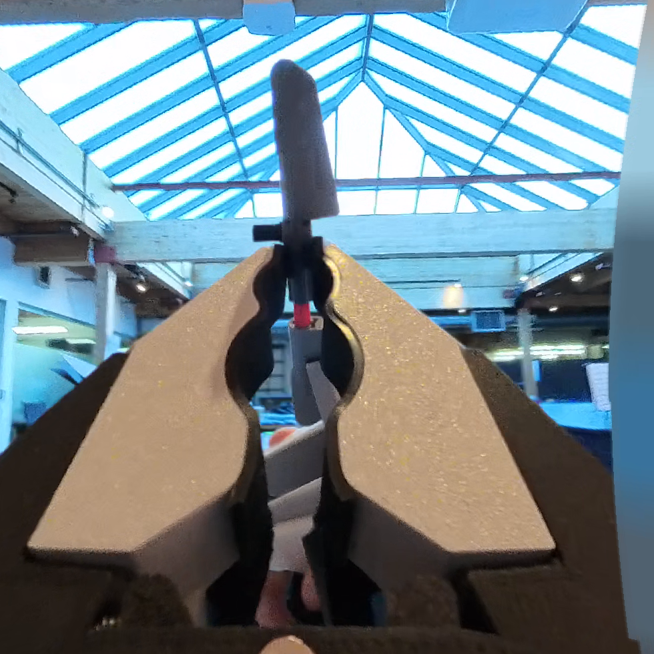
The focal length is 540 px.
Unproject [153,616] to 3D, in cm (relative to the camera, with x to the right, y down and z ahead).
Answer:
(-1.9, 3.1, 5.8)

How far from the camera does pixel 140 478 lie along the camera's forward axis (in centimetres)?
7.3

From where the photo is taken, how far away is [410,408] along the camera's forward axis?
3.35 inches

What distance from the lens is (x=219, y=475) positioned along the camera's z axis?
74 mm

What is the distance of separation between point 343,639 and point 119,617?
26 mm

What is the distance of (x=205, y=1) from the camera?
8.004 feet

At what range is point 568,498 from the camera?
2.88 inches

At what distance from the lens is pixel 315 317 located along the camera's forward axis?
0.157 meters

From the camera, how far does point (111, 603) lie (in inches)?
2.40

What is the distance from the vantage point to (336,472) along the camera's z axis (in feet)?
0.246

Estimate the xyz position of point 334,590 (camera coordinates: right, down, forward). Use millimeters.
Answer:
(2, 73, 154)

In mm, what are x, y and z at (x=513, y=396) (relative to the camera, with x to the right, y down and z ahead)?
(29, 11, 88)

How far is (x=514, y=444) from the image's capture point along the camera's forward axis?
3.14 inches
